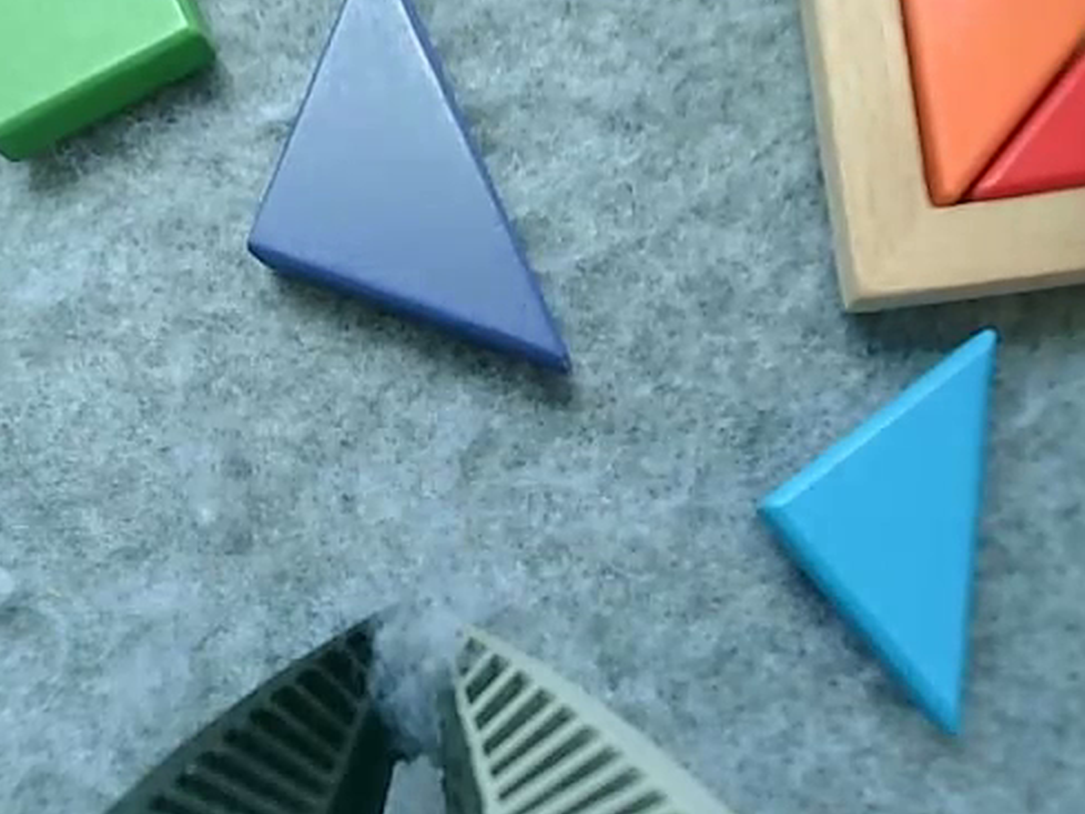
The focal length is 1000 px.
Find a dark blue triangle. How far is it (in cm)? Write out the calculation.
Position in the image: (391, 182)
Opposite edges: (254, 255), (477, 155)
Apparent span = sqrt((477 - 254)**2 + (255 - 155)**2) = 244 px
Actual span ~ 3.2 cm
Depth = focal length * actual span / apparent span = 1000 * 3.2 / 244 = 13.1 cm
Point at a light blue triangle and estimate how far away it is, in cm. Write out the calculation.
Position in the image: (899, 515)
Opposite edges: (759, 512), (975, 532)
Apparent span = sqrt((975 - 759)**2 + (532 - 512)**2) = 217 px
Actual span ~ 2.4 cm
Depth = focal length * actual span / apparent span = 1000 * 2.4 / 217 = 11.1 cm
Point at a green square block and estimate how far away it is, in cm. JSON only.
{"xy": [67, 41], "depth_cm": 14.1}
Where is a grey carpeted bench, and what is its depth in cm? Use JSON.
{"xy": [14, 460], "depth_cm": 14.6}
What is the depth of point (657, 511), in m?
0.130
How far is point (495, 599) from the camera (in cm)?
13.3
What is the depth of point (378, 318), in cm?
13.9
